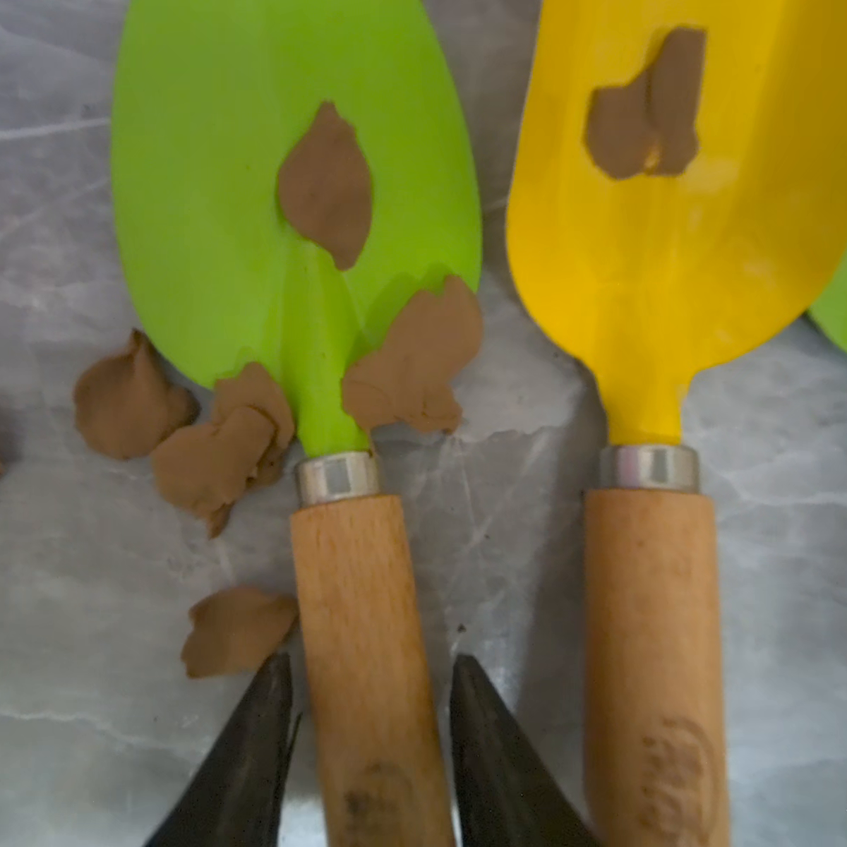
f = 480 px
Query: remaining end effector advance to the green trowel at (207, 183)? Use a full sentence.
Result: Along where the gripper points, the separation between its tips and the green trowel at (207, 183) is 42 millimeters.
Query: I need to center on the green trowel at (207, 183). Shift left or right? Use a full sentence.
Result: The lateral correction needed for the green trowel at (207, 183) is to the left.
